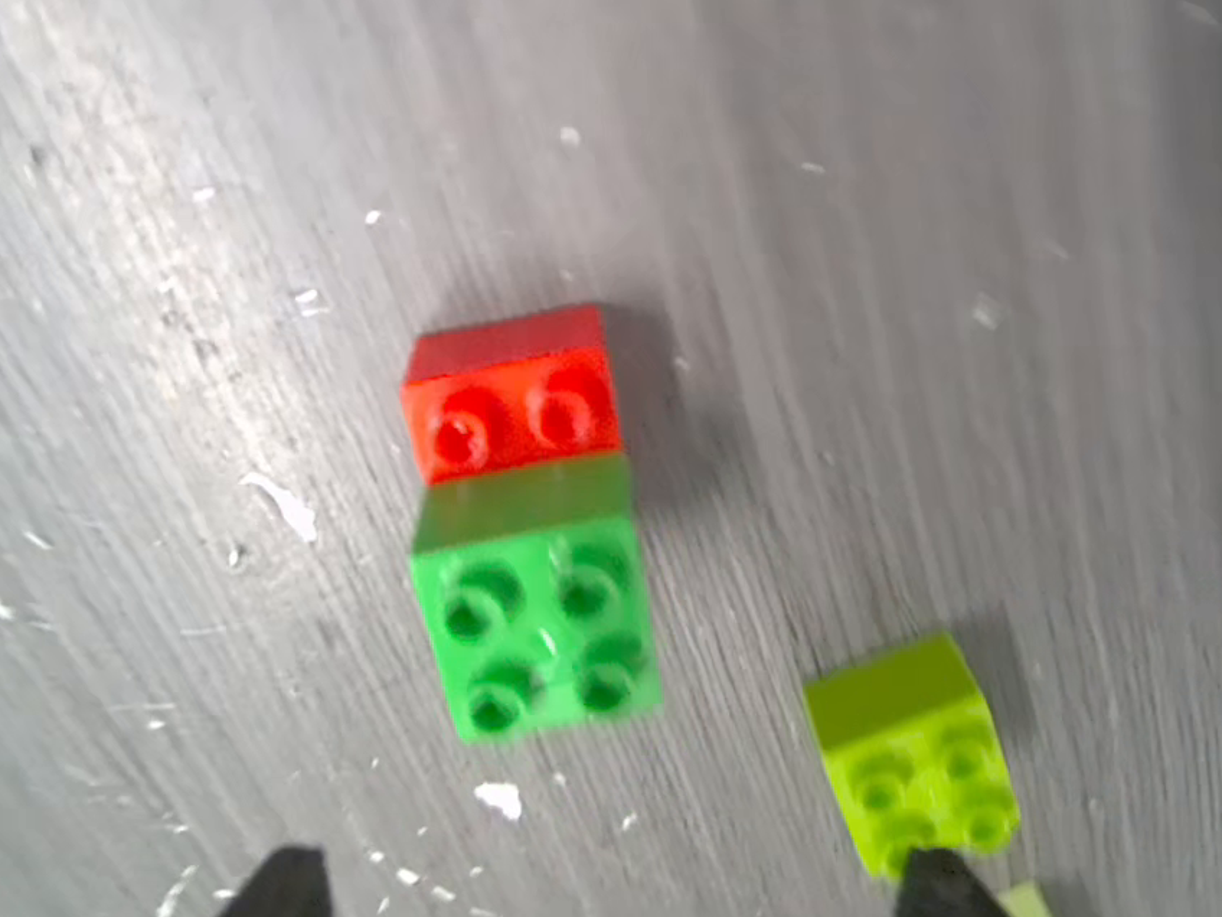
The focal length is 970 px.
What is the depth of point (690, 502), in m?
0.180
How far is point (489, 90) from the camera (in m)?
0.151
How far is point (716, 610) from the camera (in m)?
0.189
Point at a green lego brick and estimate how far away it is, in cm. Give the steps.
Pixel: (542, 623)
Edges: (426, 619), (641, 579)
Span in the image = sqrt((641 - 426)^2 + (619 - 579)^2) = 219 px
Real span: about 3.1 cm
Depth = focal length * real span / span in the image = 970 * 3.1 / 219 = 13.7 cm
